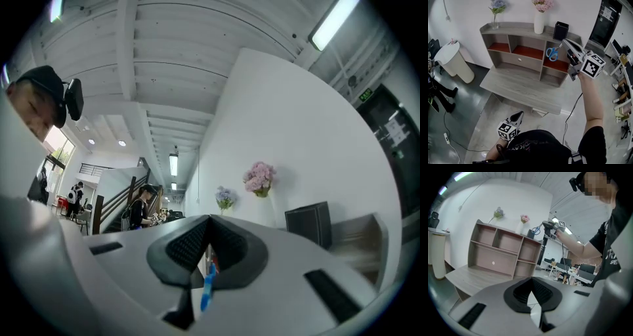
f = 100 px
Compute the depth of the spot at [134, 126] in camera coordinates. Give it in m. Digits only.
1.43

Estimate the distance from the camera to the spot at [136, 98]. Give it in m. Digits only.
1.10

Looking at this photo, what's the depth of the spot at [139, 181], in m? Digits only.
4.32

